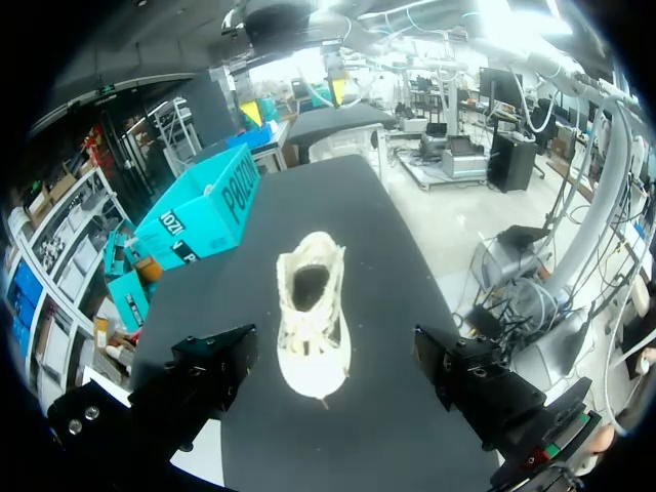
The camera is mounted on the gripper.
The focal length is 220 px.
Is pixel (488, 213) further away from the camera than pixel (221, 241)? Write 1 for yes and 0 for no.
1

If I'm looking through this camera, how far away is pixel (409, 159), in m?
2.07 m

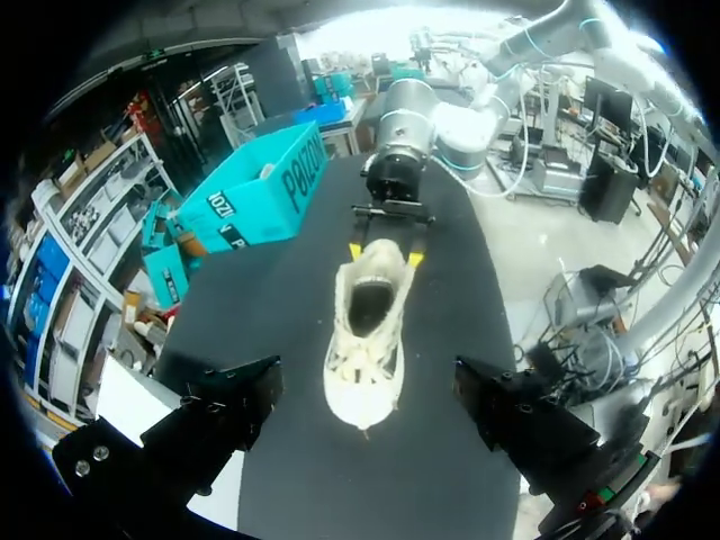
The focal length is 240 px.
Is pixel (289, 410) further away from the camera than pixel (253, 434)? Write 1 for yes and 0 for no.
1

If I'm looking through this camera, how far away is pixel (412, 154), in m?
0.33 m

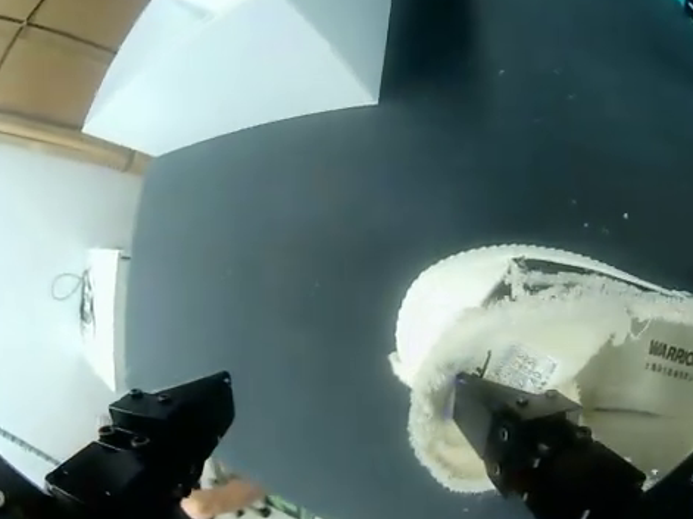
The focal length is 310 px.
Is pixel (559, 128) further away from the camera than pixel (190, 335)? Write 1 for yes and 0 for no.
0

If I'm looking through this camera, how far away is pixel (367, 350), in m?
0.22 m

